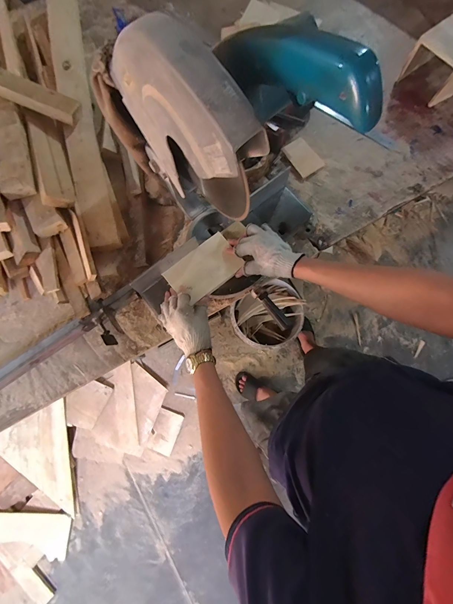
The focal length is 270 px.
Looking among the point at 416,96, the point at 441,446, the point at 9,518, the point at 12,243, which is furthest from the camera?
the point at 9,518

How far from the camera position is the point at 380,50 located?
2.733 feet

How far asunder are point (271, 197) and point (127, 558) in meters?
1.637

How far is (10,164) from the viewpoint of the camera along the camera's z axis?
1.955 ft

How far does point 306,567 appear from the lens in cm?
24.8

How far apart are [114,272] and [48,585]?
155.5 centimetres

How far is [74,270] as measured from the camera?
61.1 cm

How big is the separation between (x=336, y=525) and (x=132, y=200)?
72.9cm

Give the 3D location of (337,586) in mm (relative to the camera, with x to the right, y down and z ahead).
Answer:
(88, 226, 218)

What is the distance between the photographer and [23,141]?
61.7cm

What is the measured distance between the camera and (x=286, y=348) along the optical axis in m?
1.410

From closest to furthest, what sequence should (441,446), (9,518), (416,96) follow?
(441,446), (416,96), (9,518)

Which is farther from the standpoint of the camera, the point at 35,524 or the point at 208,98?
the point at 35,524

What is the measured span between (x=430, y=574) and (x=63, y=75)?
3.523 feet

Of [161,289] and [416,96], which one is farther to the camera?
[416,96]

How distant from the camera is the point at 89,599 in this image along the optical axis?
1233 millimetres

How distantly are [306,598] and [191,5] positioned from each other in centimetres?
139.8

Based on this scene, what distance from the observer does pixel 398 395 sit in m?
0.320

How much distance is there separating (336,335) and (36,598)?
182.1 cm

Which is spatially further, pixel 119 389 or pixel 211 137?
pixel 119 389

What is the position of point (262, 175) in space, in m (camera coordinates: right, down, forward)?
(0.098, -0.341, 0.740)

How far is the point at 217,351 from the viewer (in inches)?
55.74

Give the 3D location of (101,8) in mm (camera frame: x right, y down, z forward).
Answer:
(-393, -926, 868)
